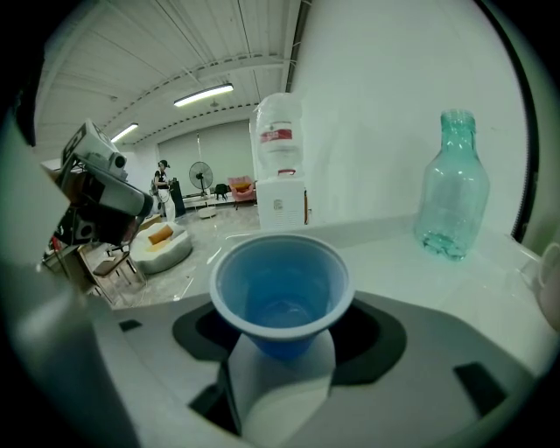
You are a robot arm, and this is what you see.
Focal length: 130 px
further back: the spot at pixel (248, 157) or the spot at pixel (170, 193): The spot at pixel (248, 157)
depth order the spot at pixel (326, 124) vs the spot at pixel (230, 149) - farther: The spot at pixel (230, 149)
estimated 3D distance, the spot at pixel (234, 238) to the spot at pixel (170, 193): 3.700 m
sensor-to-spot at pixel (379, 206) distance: 0.481 m
